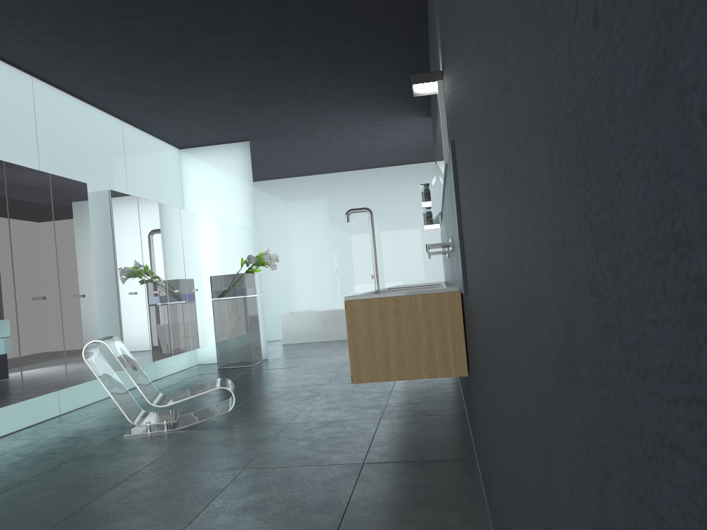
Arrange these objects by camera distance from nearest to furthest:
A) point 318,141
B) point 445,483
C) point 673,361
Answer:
1. point 673,361
2. point 445,483
3. point 318,141

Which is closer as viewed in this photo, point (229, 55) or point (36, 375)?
point (36, 375)

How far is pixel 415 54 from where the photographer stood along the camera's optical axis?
7.34 metres

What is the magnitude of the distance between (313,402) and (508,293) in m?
5.15

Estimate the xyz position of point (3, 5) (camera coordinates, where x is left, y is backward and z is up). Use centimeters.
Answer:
(298, -536, 221)

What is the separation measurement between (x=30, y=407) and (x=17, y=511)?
9.94ft

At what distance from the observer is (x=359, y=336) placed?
12.9 feet

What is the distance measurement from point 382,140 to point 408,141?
567mm

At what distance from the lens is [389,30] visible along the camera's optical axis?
21.6 feet

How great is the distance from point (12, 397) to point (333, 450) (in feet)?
10.3

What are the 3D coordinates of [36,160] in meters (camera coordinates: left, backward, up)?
(3.48, -6.87, 1.15)

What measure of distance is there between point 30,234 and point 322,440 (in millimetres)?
3563

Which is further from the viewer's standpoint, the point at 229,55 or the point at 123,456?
the point at 229,55

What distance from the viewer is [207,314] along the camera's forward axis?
10766mm

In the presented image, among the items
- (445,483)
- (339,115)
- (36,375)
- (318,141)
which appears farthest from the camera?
(318,141)

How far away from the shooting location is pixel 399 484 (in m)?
3.51

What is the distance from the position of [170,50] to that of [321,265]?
27.0 feet

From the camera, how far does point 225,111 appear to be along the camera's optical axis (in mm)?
8953

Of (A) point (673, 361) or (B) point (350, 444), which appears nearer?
(A) point (673, 361)

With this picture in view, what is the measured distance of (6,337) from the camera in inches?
218

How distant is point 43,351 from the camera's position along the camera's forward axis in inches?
237

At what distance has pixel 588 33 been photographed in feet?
1.83

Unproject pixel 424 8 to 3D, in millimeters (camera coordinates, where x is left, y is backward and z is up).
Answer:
(-698, -6121, 2509)
